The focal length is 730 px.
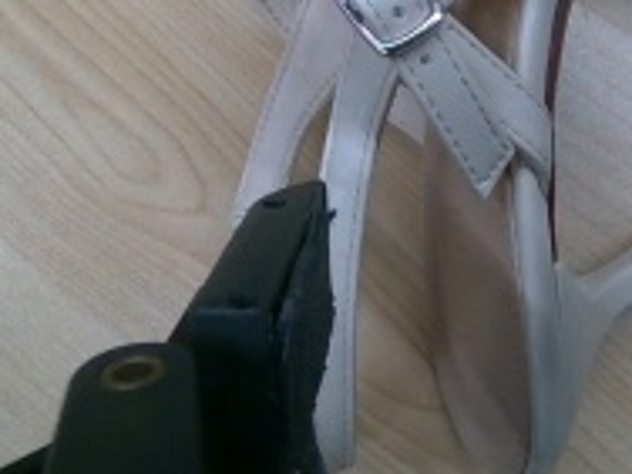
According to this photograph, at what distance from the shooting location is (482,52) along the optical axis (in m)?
0.112

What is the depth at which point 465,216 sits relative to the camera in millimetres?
137

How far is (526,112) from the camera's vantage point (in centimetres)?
11.5

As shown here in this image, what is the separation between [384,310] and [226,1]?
8.6 cm

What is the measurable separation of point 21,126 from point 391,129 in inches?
3.54

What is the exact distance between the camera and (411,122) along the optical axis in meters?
0.173

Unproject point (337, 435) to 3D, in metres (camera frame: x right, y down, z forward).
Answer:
(0.005, 0.038, 0.142)

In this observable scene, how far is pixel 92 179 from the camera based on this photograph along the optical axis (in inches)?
7.30

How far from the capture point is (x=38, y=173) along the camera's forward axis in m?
0.187

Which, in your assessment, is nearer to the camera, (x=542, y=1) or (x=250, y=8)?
(x=542, y=1)

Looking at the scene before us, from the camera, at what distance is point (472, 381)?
15.0cm

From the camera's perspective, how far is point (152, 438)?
63 mm

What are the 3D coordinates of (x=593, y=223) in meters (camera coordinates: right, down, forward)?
(0.068, -0.003, 0.172)

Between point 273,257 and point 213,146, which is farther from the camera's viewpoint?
point 213,146

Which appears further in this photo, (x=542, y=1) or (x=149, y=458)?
(x=542, y=1)

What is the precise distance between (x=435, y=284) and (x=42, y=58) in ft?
0.366

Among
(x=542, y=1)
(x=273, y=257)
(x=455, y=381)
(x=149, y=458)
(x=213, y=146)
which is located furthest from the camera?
(x=213, y=146)

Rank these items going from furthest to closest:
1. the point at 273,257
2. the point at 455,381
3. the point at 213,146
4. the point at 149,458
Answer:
the point at 213,146
the point at 455,381
the point at 273,257
the point at 149,458

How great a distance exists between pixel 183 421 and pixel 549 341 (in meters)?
0.079

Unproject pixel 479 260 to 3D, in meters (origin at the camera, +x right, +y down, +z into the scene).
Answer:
(0.031, 0.004, 0.135)

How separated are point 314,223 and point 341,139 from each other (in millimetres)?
38

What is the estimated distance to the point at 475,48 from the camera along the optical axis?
0.111 meters

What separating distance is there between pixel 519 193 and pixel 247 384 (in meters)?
0.066
